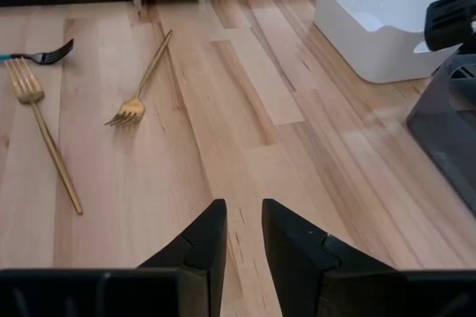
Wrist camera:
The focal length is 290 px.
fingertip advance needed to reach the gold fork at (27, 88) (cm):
23.2
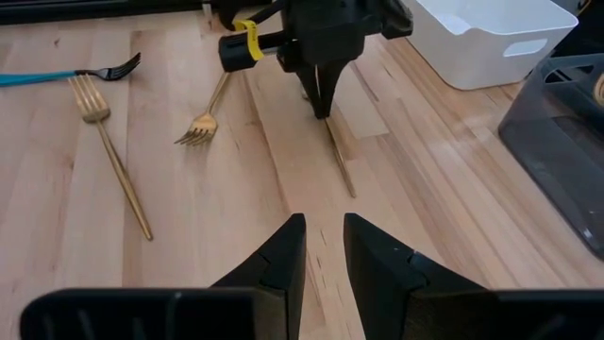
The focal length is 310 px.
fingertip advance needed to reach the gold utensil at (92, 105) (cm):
23.3
